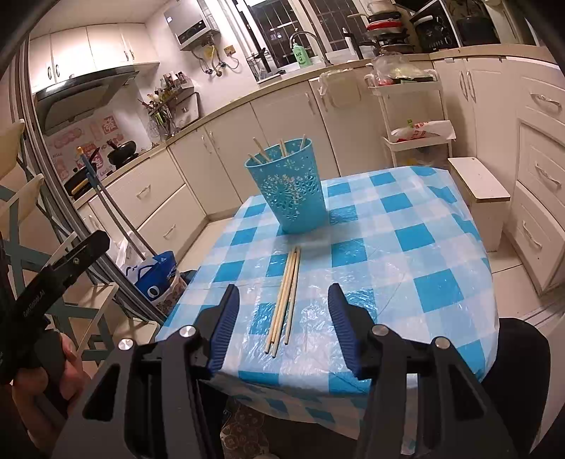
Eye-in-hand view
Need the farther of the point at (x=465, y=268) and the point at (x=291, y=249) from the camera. The point at (x=291, y=249).
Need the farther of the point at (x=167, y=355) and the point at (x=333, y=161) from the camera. The point at (x=333, y=161).
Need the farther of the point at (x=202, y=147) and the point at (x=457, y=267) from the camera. The point at (x=202, y=147).
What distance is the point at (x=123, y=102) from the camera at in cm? 140.9 cm.
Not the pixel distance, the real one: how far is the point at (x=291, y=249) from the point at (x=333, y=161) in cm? 103.8 cm.
